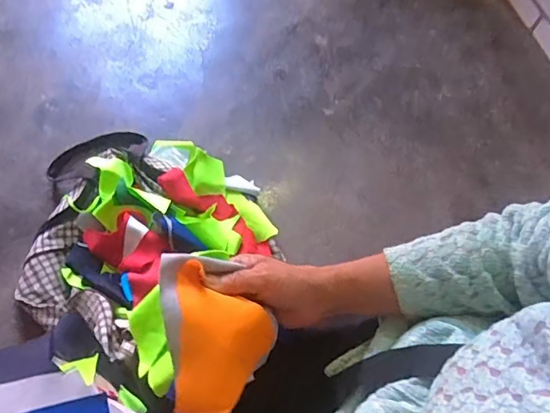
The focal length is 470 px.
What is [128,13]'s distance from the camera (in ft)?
4.27

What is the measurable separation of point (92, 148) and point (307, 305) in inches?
30.60

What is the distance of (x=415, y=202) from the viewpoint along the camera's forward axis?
106.4 centimetres

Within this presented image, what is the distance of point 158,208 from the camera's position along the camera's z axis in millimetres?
891

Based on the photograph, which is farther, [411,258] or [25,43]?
[25,43]

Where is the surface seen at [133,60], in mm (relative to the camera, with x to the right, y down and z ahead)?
(-369, -381, 1204)

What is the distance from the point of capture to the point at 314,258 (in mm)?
978

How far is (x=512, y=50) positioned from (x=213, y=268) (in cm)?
127.6

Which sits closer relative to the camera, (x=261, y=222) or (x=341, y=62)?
(x=261, y=222)

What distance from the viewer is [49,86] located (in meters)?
1.14

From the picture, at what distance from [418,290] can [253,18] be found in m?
1.19

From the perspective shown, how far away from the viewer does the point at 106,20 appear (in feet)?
4.21

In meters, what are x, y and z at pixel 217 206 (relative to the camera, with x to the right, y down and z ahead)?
(-0.118, -0.001, 0.950)

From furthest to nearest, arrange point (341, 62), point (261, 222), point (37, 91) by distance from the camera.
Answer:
point (341, 62) → point (37, 91) → point (261, 222)

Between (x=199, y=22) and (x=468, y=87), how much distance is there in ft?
2.43

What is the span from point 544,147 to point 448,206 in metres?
0.32

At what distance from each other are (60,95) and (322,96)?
656mm

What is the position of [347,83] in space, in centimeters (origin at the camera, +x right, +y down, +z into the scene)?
(18.6, -31.9, 123.4)

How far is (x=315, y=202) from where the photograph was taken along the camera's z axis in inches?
40.57

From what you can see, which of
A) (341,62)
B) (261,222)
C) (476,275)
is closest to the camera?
(476,275)

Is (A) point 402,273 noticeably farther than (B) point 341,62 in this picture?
No

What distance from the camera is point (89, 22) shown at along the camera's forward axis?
1.27 meters

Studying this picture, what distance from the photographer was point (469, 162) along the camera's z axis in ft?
3.77
